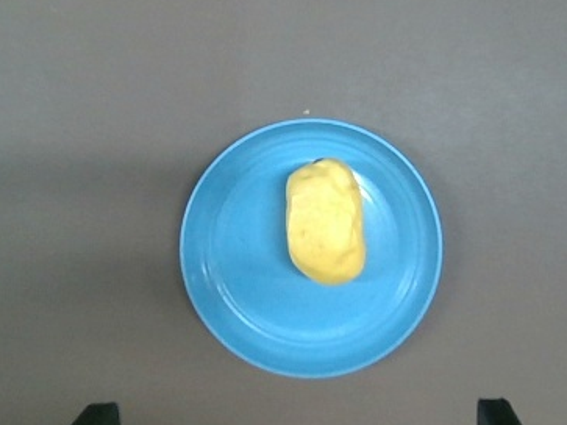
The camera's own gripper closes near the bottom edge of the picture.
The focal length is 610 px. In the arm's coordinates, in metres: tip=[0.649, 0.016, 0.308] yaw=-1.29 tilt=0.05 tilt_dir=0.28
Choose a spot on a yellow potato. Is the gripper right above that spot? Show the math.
Yellow potato: at (327, 247)
Going straight down, the gripper lands at: (321, 250)
Gap right in the image ≈ 0.004 m
Gap up in the image ≈ 0.003 m
Image right, in the arm's axes = (cos(yaw), sin(yaw)) = (cos(-1.29), sin(-1.29)) = (0.277, -0.961)
Image up, in the arm's axes = (-sin(yaw), cos(yaw)) = (0.961, 0.277)
Move = gap right × image right + gap up × image up = 0.004 × (0.277, -0.961) + 0.003 × (0.961, 0.277) = (0.004, -0.003) m
New position = tip + move = (0.649, 0.016) + (0.004, -0.003) = (0.653, 0.013) m
Distance to move = √(0.004² + (-0.003)²) = 0.005 m
Lined up (within 0.02 m)? 0.005 < 0.02, so yes
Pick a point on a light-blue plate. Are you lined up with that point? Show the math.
Light-blue plate: at (292, 325)
Going straight down, the gripper lands at: (321, 250)
Gap right in the image ≈ -0.024 m
Gap up in the image ≈ -0.065 m
Image right, in the arm's axes = (cos(yaw), sin(yaw)) = (cos(-1.29), sin(-1.29)) = (0.277, -0.961)
Image up, in the arm's axes = (-sin(yaw), cos(yaw)) = (0.961, 0.277)
Move = gap right × image right + gap up × image up = -0.024 × (0.277, -0.961) + (-0.065) × (0.961, 0.277) = (-0.069, 0.005) m
New position = tip + move = (0.649, 0.016) + (-0.069, 0.005) = (0.580, 0.021) m
Distance to move = √((-0.069)² + 0.005²) = 0.069 m
Lined up (within 0.02 m)? 0.069 ≥ 0.02, so no
